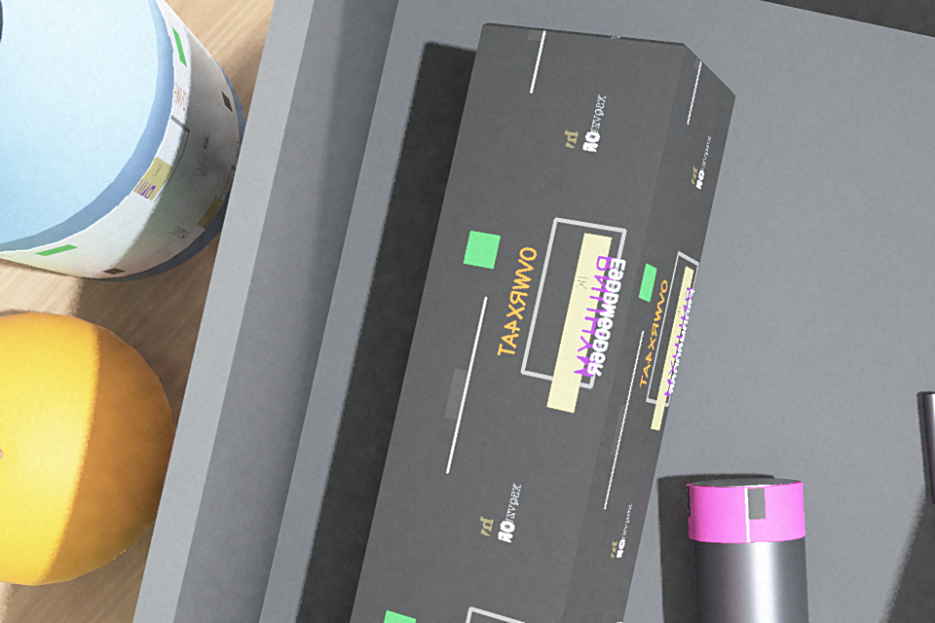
Prompt: Tell me how far into the scene the surface at (176, 583) sits, measured from the camera. In cm, please.
Response: about 24.1 cm

Prompt: Tell me how far into the scene the surface at (666, 31) sits, measured from the camera. In cm, please.
Response: about 36.2 cm

Prompt: Tell me how far into the scene the surface at (603, 297) sits, measured from the camera. In cm, please.
Response: about 30.6 cm

Prompt: Tell me how far into the scene the surface at (332, 404) sits, measured from the camera. In cm, please.
Response: about 35.9 cm

Prompt: Tell me how far into the scene the surface at (447, 241) sits, measured from the camera. In cm, please.
Response: about 32.3 cm

Prompt: Tell me how far into the scene the surface at (93, 205) sits, measured from the camera. In cm, please.
Response: about 26.7 cm

Prompt: Give me the range from the camera to the surface at (280, 454). In cm, please.
Response: about 32.9 cm

Prompt: How much distance lies between the surface at (666, 31) and the surface at (93, 205), point to point in cm?
Response: about 15.6 cm

